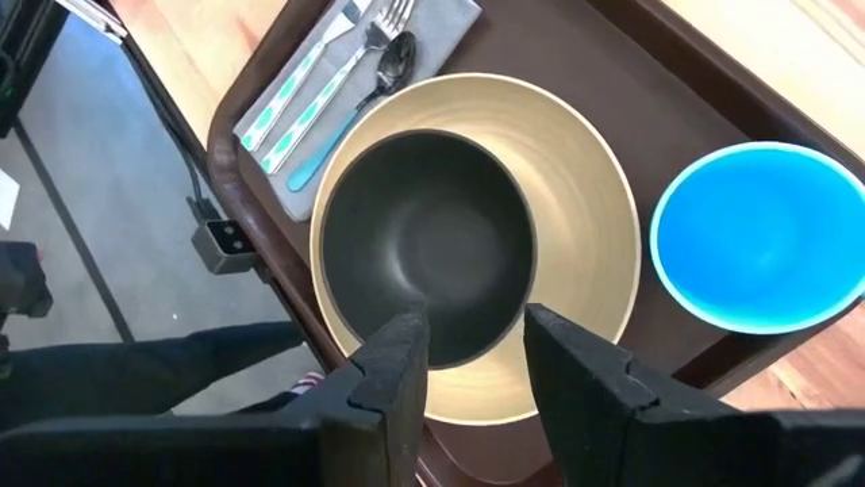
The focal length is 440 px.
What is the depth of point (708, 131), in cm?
28.0
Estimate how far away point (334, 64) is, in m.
0.384
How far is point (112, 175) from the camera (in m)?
1.929
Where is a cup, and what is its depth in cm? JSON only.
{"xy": [757, 236], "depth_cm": 26.3}
